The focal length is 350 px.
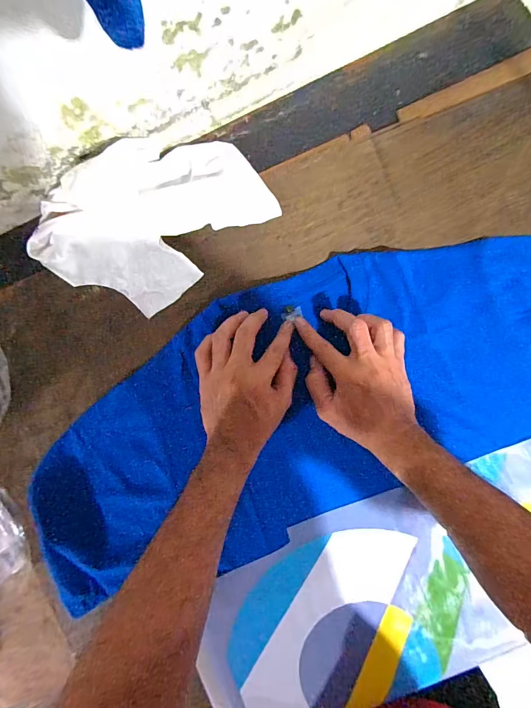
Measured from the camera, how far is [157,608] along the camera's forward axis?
0.837 feet

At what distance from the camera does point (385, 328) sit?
0.36 m

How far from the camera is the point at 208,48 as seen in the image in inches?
11.96

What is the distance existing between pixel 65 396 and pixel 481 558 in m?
0.44

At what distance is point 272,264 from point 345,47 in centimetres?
24.6

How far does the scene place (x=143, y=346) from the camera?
406mm

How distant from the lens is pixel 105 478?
40.4cm

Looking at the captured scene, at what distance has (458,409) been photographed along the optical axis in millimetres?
397

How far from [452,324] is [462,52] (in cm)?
30.9

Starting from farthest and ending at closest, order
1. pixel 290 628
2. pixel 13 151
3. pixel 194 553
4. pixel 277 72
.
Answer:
pixel 290 628 > pixel 277 72 > pixel 13 151 > pixel 194 553

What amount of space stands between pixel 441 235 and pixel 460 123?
0.414 feet

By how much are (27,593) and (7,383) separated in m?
0.24

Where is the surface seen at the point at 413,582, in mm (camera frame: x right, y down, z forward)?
(167, 258, 400)

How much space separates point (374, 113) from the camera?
15.99 inches

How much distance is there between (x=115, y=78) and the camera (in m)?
0.29

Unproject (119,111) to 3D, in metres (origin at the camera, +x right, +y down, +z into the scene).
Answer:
(-0.133, -0.221, 0.323)

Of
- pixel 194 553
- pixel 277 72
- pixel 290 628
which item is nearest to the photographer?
pixel 194 553

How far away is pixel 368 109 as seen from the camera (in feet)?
1.33

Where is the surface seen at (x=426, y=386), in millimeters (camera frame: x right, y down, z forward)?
(183, 37, 403)

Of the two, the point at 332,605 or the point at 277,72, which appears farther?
the point at 332,605

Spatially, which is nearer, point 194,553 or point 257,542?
point 194,553

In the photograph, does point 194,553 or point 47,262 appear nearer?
point 194,553

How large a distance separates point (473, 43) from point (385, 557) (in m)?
0.59
